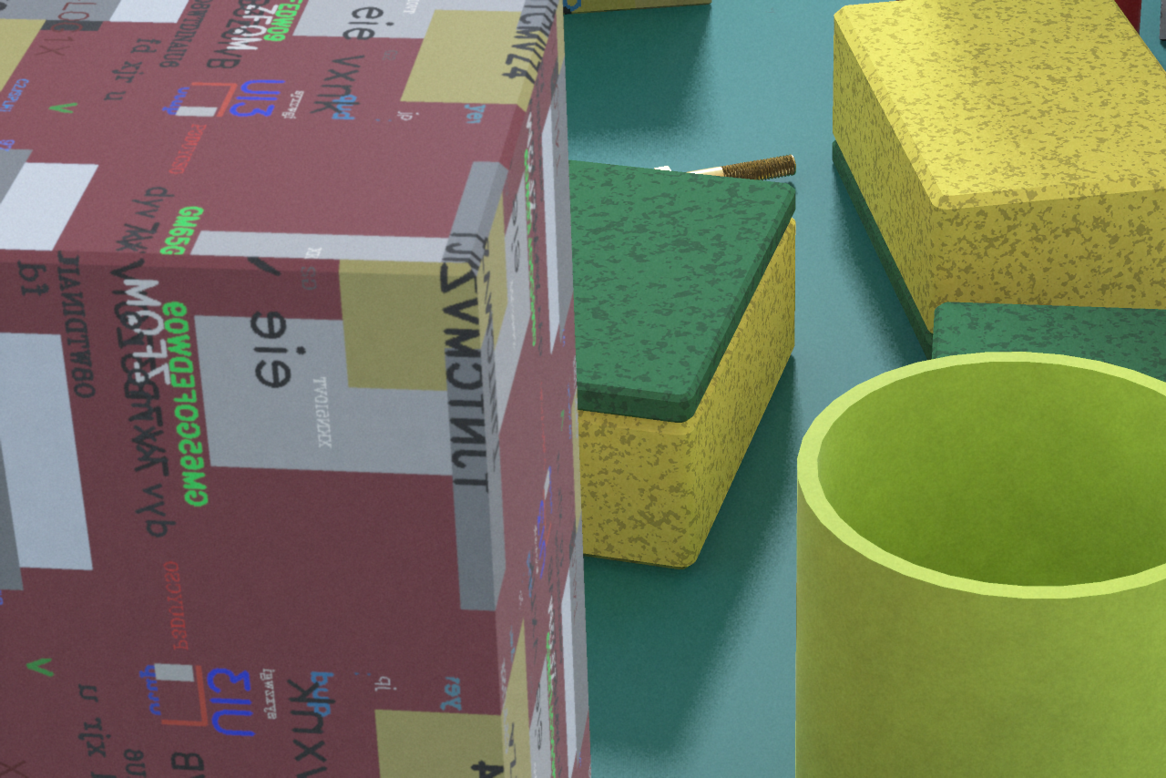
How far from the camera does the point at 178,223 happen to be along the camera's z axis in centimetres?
25.9

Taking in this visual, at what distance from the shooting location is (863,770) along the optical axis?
459 mm

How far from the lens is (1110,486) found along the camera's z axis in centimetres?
49.0

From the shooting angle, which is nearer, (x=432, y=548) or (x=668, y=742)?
(x=432, y=548)

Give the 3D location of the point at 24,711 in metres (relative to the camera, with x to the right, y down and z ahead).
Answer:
(-0.051, 0.029, 0.281)

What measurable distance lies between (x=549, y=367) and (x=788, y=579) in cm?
27.5

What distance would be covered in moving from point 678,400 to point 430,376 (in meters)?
0.30

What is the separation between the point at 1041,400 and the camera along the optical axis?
19.19 inches

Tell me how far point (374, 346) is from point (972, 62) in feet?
1.40

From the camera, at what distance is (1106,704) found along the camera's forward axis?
1.445 feet

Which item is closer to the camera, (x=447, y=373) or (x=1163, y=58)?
(x=447, y=373)

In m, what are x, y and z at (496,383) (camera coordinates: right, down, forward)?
(-0.007, 0.000, 0.264)

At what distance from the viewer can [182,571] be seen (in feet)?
0.89

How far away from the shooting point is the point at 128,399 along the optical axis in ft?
0.86

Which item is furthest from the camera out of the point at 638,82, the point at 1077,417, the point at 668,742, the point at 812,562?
the point at 638,82

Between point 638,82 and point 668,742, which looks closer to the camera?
point 668,742

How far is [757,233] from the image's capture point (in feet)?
1.98

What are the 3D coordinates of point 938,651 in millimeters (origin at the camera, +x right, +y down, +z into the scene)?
(51, 37, 439)

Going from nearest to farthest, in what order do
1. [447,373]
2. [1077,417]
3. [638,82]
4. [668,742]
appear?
[447,373] → [1077,417] → [668,742] → [638,82]

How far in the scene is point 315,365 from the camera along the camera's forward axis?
10.15 inches

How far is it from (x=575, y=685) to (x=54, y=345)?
0.09m

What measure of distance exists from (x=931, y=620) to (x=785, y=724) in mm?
99

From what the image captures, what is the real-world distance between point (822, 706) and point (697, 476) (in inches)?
4.18
